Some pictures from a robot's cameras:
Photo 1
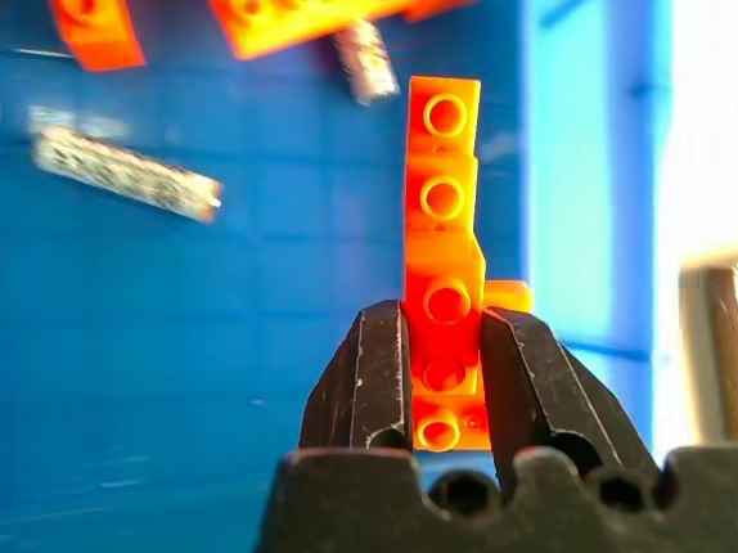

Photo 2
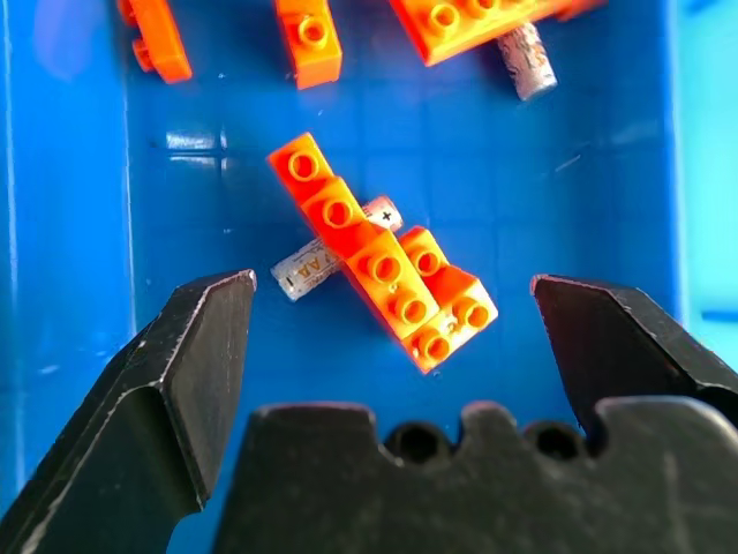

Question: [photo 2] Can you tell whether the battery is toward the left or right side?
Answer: right

